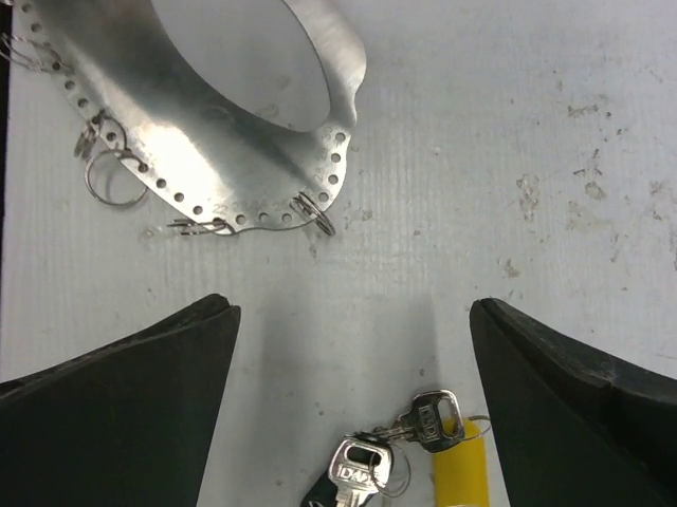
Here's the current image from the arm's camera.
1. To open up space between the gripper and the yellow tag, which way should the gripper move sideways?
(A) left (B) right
A
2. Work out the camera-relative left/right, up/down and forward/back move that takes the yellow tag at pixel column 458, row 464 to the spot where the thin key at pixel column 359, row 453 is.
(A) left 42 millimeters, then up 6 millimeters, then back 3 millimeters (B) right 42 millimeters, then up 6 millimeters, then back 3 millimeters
A
